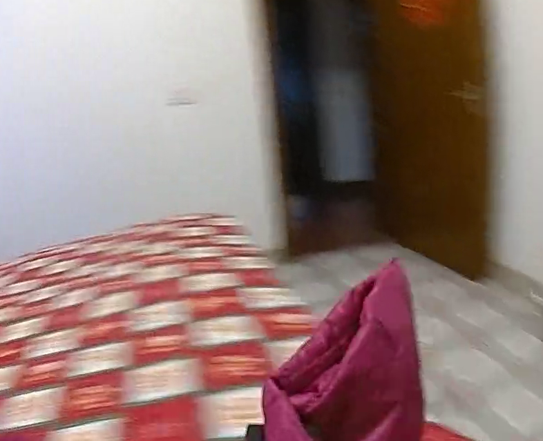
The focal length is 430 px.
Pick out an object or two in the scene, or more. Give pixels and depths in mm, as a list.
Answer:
- open brown door (435,94): 2116 mm

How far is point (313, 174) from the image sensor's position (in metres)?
4.095

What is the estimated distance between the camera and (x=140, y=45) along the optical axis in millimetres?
2053

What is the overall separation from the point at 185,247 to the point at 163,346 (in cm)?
50.3

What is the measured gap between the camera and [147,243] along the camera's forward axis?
1.163 meters

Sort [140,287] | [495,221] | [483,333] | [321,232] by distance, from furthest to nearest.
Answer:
[321,232] → [495,221] → [483,333] → [140,287]

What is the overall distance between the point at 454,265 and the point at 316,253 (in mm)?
929

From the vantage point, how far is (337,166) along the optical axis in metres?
4.173

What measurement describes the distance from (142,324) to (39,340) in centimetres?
20.3

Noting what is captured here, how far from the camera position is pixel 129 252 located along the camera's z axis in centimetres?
110.3

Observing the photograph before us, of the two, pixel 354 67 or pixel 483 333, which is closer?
pixel 483 333

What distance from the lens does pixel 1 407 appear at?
46.3 cm

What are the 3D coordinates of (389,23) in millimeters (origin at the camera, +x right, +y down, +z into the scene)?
(682, -1237, 2327)

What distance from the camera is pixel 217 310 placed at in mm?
677

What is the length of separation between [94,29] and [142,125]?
0.620m

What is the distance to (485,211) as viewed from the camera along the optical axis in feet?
6.427

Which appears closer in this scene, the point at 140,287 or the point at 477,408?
the point at 140,287

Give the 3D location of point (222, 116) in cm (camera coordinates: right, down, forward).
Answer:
(-26.3, -57.3, 226.5)
